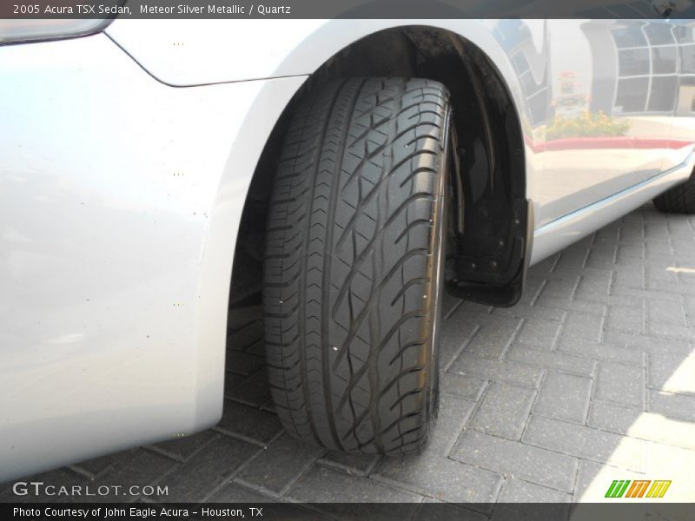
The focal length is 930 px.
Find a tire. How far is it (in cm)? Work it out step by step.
Pixel: (357, 266)
Edge pixels: (347, 451), (370, 78)
Apparent size = sqrt((370 - 347)^2 + (451 - 78)^2) = 374 px
Real size ≈ 59.0 cm
Depth = focal length * real size / apparent size = 930 * 59.0 / 374 = 146.7 cm
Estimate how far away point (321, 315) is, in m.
1.446
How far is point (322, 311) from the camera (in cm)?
144.4
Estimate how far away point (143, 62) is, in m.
1.217
